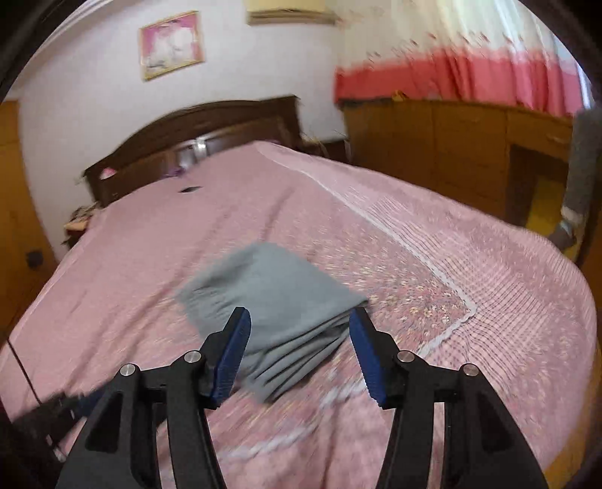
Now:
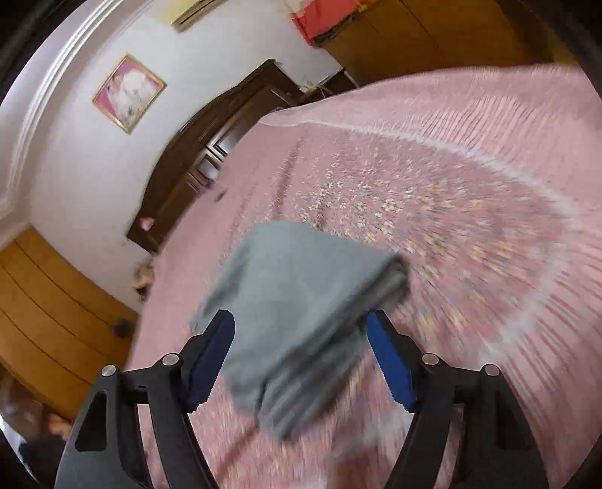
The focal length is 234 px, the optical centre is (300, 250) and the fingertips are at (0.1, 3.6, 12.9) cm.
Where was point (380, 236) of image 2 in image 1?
[353, 286]
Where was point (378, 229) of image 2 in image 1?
[353, 282]
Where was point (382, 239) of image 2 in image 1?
[356, 288]
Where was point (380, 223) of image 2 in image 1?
[356, 279]
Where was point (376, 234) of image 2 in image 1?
[351, 284]
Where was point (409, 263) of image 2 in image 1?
[373, 305]
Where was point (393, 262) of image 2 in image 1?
[363, 302]
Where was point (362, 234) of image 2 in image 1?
[341, 281]
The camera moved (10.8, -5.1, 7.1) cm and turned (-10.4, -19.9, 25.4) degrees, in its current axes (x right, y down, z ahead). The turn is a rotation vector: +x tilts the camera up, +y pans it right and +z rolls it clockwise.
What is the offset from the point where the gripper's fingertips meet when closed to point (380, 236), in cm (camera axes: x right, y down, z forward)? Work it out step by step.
In image 1: (353, 286)
Lens distortion: small
Without the rotation = (353, 286) rotated by (10.4, 19.9, -25.4) degrees = (450, 196)
Disparity in x = 450 - 380 = 70 px
Pixels from centre = 450 - 300 = 150 px
Depth = (focal length × move right - pixels from centre × move ahead) / disparity = (234 × 10.8 - 150 × 7.1) / 70 = (2527.2 - 1065) / 70 = 1462.2 / 70 = 20.9 cm
Right of the camera ≈ 7.5 cm
Down from the camera ≈ -1.2 cm
Offset = (right, down, depth) - fingertips = (7.5, -1.2, 20.9) - (0.1, 3.6, 12.9) = (7.4, -4.8, 8.0) cm
Between the fingers? no
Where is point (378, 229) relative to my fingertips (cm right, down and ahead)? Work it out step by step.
In image 1: (353, 282)
Lens distortion: small
Without the rotation = (353, 282) rotated by (10.4, 19.9, -25.4) degrees = (448, 192)
Disparity in x = 448 - 378 = 70 px
Pixels from centre = 448 - 300 = 148 px
Depth = (focal length × move right - pixels from centre × move ahead) / disparity = (234 × 10.8 - 148 × 7.1) / 70 = (2527.2 - 1050.8) / 70 = 1476.4 / 70 = 21.1 cm
Right of the camera ≈ 7.3 cm
Down from the camera ≈ -1.9 cm
Offset = (right, down, depth) - fingertips = (7.3, -1.9, 21.1) - (0.1, 3.6, 12.9) = (7.2, -5.5, 8.2) cm
Between the fingers? no
